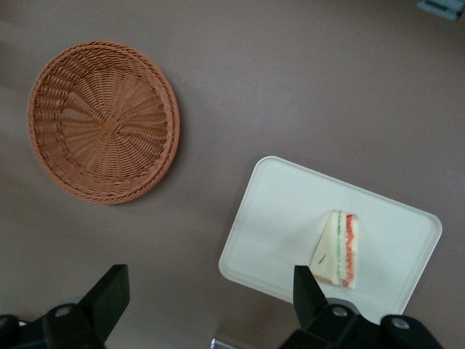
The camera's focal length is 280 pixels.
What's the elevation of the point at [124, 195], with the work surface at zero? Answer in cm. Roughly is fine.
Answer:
5 cm.
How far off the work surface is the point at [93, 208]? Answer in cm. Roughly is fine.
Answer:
0 cm.
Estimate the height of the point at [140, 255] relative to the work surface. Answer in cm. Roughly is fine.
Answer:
0 cm.
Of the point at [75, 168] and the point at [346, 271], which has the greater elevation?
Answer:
The point at [346, 271].
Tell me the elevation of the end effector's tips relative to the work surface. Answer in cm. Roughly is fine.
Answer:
40 cm.
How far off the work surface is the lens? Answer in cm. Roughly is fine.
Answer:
55 cm.
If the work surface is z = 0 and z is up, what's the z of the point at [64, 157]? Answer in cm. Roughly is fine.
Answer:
2 cm.
